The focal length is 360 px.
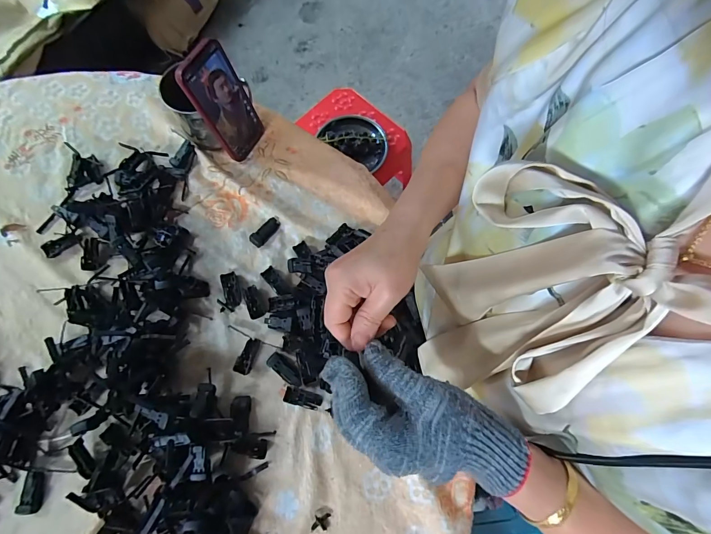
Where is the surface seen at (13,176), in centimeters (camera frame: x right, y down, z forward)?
(-54.2, -14.3, 57.2)

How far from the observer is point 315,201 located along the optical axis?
1.835 ft

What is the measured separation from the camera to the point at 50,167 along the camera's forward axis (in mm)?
578

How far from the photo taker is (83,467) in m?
0.437

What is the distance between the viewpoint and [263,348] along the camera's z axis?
0.491 meters

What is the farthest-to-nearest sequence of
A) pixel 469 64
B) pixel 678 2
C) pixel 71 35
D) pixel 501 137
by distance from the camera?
pixel 469 64 > pixel 71 35 > pixel 501 137 > pixel 678 2

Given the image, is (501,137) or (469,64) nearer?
(501,137)

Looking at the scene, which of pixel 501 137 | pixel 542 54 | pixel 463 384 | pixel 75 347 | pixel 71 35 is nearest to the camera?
pixel 542 54

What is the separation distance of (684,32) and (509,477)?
0.881 ft

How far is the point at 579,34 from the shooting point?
20.6 centimetres

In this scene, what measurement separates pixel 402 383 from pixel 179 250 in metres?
0.413

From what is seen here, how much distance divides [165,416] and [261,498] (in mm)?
155

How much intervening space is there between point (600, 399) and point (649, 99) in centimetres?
15.8

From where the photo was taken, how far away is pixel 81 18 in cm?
135.8

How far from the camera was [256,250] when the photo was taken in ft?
1.747

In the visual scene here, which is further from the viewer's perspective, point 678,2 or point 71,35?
point 71,35

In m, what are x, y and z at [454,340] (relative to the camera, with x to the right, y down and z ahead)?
(0.093, 0.069, 0.338)

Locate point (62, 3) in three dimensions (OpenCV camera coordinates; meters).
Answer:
(-1.169, -1.051, 1.440)

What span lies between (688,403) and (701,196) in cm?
9.5

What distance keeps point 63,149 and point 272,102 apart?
118.0 cm

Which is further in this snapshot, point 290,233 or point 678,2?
point 290,233

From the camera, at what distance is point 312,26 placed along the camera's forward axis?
5.800 feet

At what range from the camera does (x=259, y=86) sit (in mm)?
1647
